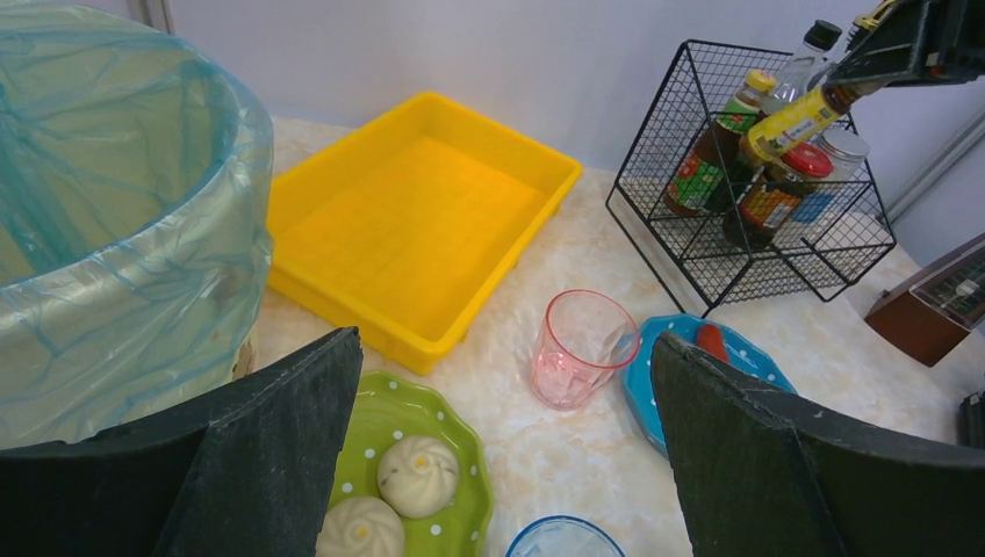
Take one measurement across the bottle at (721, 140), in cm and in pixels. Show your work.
Actual size ≈ 19.1 cm
Edge pixels: (673, 211), (767, 74)
Size in the image = √((767 − 673)² + (211 − 74)²) = 166 px
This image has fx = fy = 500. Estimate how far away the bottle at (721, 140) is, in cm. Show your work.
Depth = focal length × actual size / size in the image = 500 × 19.1 / 166 = 57.5 cm
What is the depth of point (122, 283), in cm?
18.0
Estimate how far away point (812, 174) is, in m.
0.567
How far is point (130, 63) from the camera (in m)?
0.286
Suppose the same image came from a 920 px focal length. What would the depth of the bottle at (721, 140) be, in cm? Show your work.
Depth = focal length × actual size / size in the image = 920 × 19.1 / 166 = 105.9 cm
